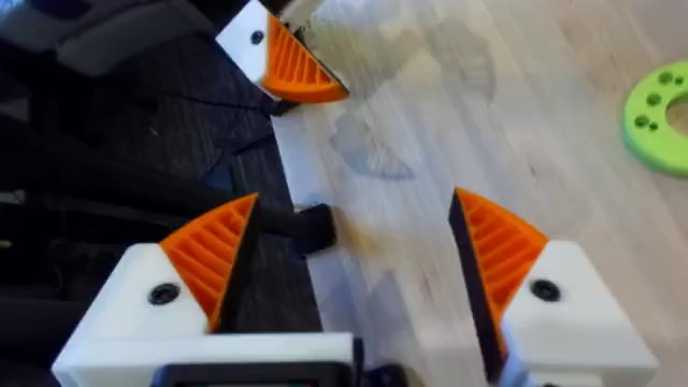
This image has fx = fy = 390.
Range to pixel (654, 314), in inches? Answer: 11.7 in
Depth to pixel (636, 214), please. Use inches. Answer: 12.4 in
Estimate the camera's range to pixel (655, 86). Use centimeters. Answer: 31.0 cm
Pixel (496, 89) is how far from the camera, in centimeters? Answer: 37.9 cm
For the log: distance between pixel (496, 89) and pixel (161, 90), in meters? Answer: 1.842 m
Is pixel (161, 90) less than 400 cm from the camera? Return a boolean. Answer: true
